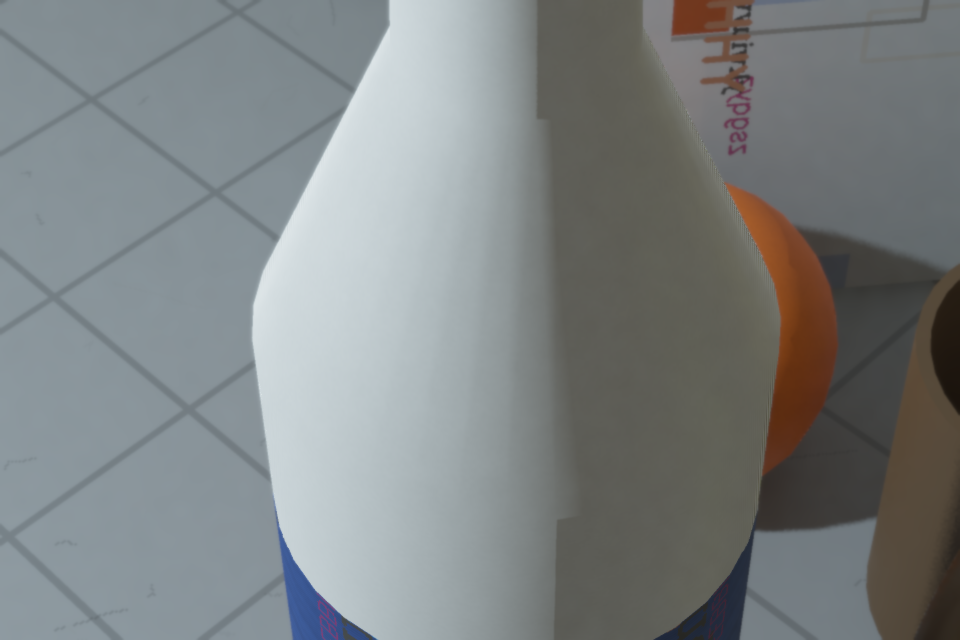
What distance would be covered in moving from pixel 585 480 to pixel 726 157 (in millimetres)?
257

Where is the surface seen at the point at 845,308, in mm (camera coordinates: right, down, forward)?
(97, -3, 556)

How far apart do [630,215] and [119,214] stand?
0.342m

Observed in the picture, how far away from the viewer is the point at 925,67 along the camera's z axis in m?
0.505

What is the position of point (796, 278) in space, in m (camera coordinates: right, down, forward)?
(0.072, -0.009, 0.475)

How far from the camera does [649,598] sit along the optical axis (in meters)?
0.298

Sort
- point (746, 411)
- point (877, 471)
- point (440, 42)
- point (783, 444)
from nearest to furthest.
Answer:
1. point (440, 42)
2. point (746, 411)
3. point (783, 444)
4. point (877, 471)

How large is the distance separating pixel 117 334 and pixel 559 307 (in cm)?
30.7

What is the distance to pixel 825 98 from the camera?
1.672ft

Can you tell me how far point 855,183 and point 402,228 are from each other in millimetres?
288

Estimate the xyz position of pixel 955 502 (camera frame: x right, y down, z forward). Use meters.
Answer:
(0.098, 0.037, 0.431)

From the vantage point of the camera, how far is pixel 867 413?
1.743ft

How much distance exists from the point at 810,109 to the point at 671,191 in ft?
0.825

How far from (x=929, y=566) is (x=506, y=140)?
0.750ft

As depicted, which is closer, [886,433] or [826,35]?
[826,35]

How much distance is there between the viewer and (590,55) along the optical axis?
25.1 centimetres

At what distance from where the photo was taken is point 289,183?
0.591 meters

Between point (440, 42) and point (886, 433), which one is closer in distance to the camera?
point (440, 42)

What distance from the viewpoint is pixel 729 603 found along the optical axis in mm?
322

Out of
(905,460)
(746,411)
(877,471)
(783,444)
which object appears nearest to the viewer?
(746,411)

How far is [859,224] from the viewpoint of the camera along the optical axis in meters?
0.543

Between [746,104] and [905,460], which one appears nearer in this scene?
[905,460]

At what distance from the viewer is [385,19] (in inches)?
25.21
